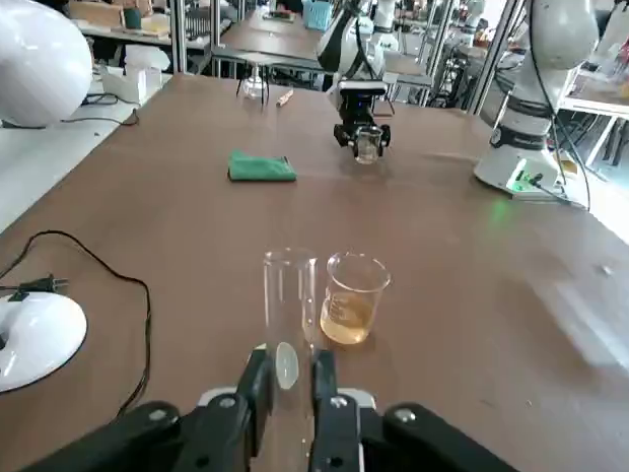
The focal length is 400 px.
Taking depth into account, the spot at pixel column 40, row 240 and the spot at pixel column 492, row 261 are 29.8 in apart.
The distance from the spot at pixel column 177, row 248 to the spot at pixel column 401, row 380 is 15.4 in.
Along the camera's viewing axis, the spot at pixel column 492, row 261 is 28.3 in out.
